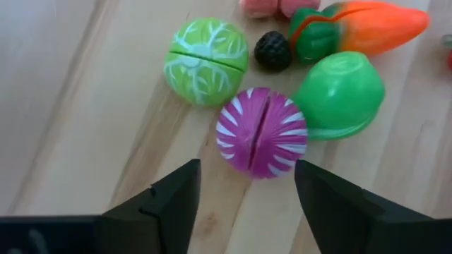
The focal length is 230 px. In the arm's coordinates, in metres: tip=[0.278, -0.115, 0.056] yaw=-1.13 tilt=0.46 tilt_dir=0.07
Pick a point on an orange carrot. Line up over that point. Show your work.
Orange carrot: at (368, 27)
Going straight down, the gripper lands at: (240, 166)
Gap right in the image ≈ 0.080 m
Gap up in the image ≈ 0.084 m
Image right, in the arm's axes = (cos(yaw), sin(yaw)) = (cos(-1.13), sin(-1.13)) = (0.427, -0.904)
Image up, in the arm's axes = (-sin(yaw), cos(yaw)) = (0.904, 0.427)
Move = gap right * image right + gap up * image up = 0.080 * (0.427, -0.904) + 0.084 * (0.904, 0.427) = (0.110, -0.036) m
Target = tip + move = (0.278, -0.115) + (0.110, -0.036) = (0.388, -0.151) m
Distance to move = sqrt(0.110^2 + (-0.036)^2) = 0.116 m
Lined up already (within 0.02 m)? 0.116 >= 0.02, so no
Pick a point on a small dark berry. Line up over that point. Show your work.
Small dark berry: at (272, 51)
Going straight down, the gripper lands at: (240, 166)
Gap right in the image ≈ 0.026 m
Gap up in the image ≈ 0.073 m
Image right, in the arm's axes = (cos(yaw), sin(yaw)) = (cos(-1.13), sin(-1.13)) = (0.427, -0.904)
Image up, in the arm's axes = (-sin(yaw), cos(yaw)) = (0.904, 0.427)
Move = gap right * image right + gap up * image up = 0.026 * (0.427, -0.904) + 0.073 * (0.904, 0.427) = (0.077, 0.008) m
Target = tip + move = (0.278, -0.115) + (0.077, 0.008) = (0.355, -0.107) m
Distance to move = sqrt(0.077^2 + 0.008^2) = 0.077 m
Lined up already (within 0.02 m)? 0.077 >= 0.02, so no
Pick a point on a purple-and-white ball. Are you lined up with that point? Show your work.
Purple-and-white ball: at (262, 132)
Going straight down, the gripper lands at: (240, 166)
Gap right in the image ≈ 0.010 m
Gap up in the image ≈ 0.019 m
Image right, in the arm's axes = (cos(yaw), sin(yaw)) = (cos(-1.13), sin(-1.13)) = (0.427, -0.904)
Image up, in the arm's axes = (-sin(yaw), cos(yaw)) = (0.904, 0.427)
Move = gap right * image right + gap up * image up = 0.010 * (0.427, -0.904) + 0.019 * (0.904, 0.427) = (0.021, -0.001) m
Target = tip + move = (0.278, -0.115) + (0.021, -0.001) = (0.299, -0.116) m
Distance to move = sqrt(0.021^2 + (-0.001)^2) = 0.021 m
Lined up (within 0.02 m)? 0.021 >= 0.02, so no
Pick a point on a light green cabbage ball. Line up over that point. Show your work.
Light green cabbage ball: at (205, 61)
Going straight down, the gripper lands at: (240, 166)
Gap right in the image ≈ -0.020 m
Gap up in the image ≈ 0.056 m
Image right, in the arm's axes = (cos(yaw), sin(yaw)) = (cos(-1.13), sin(-1.13)) = (0.427, -0.904)
Image up, in the arm's axes = (-sin(yaw), cos(yaw)) = (0.904, 0.427)
Move = gap right * image right + gap up * image up = -0.020 * (0.427, -0.904) + 0.056 * (0.904, 0.427) = (0.042, 0.042) m
Target = tip + move = (0.278, -0.115) + (0.042, 0.042) = (0.320, -0.073) m
Distance to move = sqrt(0.042^2 + 0.042^2) = 0.059 m
Lined up already (within 0.02 m)? 0.059 >= 0.02, so no
